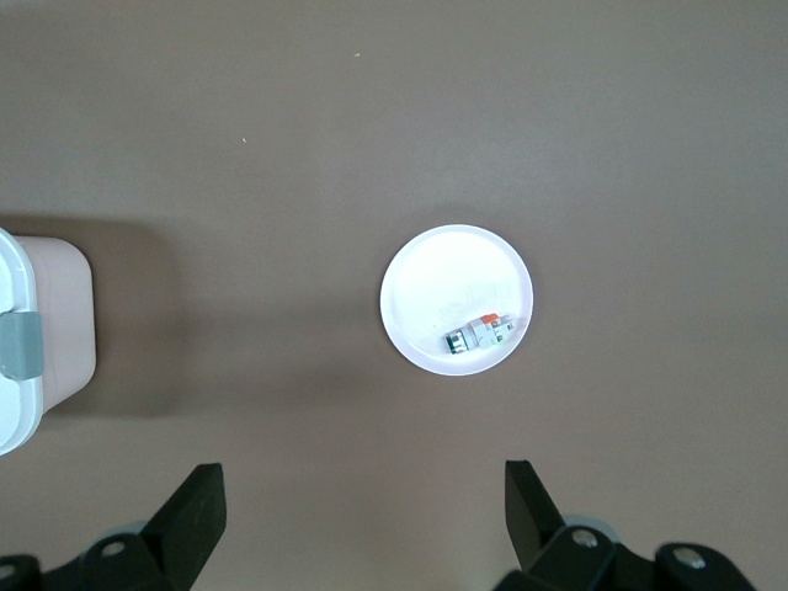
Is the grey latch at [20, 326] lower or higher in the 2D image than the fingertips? Higher
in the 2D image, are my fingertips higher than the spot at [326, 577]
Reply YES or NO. YES
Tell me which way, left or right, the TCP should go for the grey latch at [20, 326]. Left
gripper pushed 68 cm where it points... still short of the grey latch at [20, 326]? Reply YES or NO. NO
